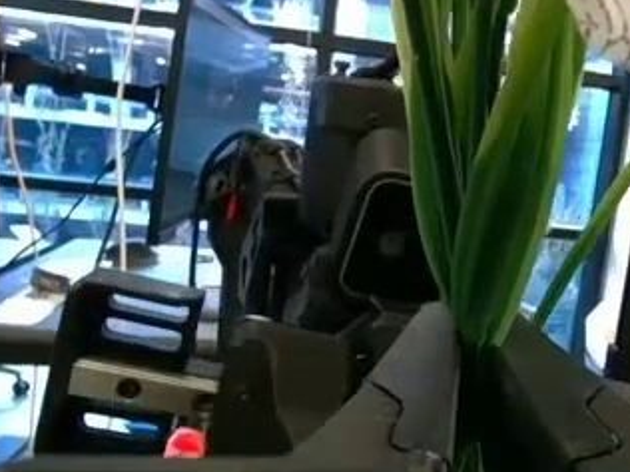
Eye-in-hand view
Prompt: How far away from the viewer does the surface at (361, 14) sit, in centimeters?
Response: About 318 cm.

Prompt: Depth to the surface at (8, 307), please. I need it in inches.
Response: About 40 in.

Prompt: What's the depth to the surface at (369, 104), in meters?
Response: About 0.25 m.

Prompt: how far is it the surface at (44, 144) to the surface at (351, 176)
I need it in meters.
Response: About 3.27 m.

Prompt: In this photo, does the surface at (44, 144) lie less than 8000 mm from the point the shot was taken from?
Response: Yes.

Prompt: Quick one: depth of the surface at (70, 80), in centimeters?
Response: About 109 cm.

